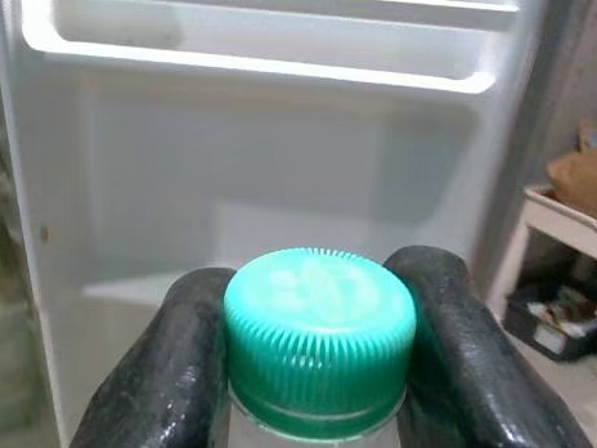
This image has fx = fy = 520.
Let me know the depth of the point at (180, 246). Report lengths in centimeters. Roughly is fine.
About 50 centimeters from the camera.

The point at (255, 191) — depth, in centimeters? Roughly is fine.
I'd say 48 centimeters.

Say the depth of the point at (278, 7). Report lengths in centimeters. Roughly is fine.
About 37 centimeters.

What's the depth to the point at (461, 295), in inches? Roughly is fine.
Somewhere near 3 inches.

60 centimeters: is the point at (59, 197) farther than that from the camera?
No.

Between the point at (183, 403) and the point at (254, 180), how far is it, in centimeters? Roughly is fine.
Just about 42 centimeters.

